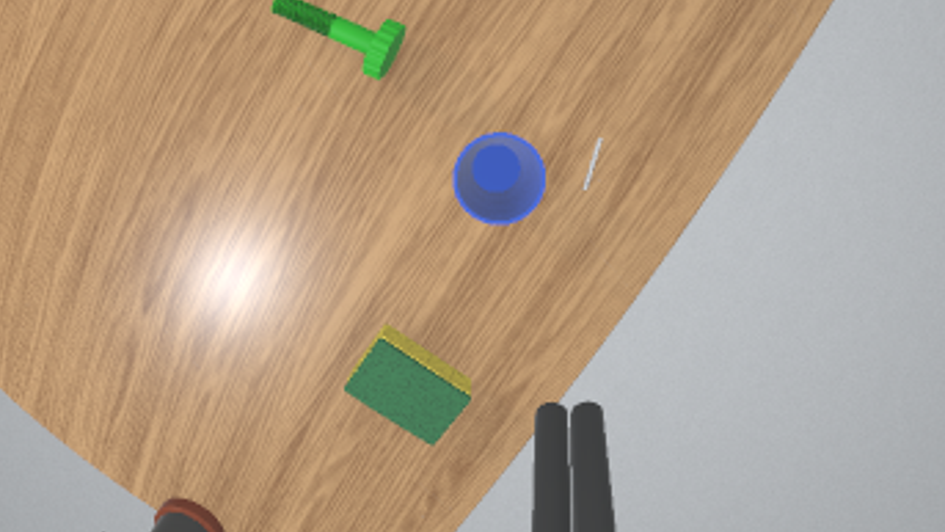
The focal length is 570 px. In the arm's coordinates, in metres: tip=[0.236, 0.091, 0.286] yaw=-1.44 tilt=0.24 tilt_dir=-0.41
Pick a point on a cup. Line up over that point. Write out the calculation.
Cup: pixel (500, 177)
Where the gripper would land: (503, 202)
Offset right in the image ≈ -0.002 m
Offset up in the image ≈ 0.016 m
Image right, in the arm's axes = (cos(yaw), sin(yaw)) = (cos(-1.44), sin(-1.44)) = (0.130, -0.991)
Image up, in the arm's axes = (-sin(yaw), cos(yaw)) = (0.991, 0.130)
Move = offset right · image right + offset up · image up = -0.002 · (0.130, -0.991) + 0.016 · (0.991, 0.130) = (0.016, 0.004) m
Goal = tip + move = (0.236, 0.091) + (0.016, 0.004) = (0.252, 0.095) m
Distance to move = √(0.016² + 0.004²) = 0.016 m
Lined up before moving (within 0.02 m)? 0.016 < 0.02, so yes
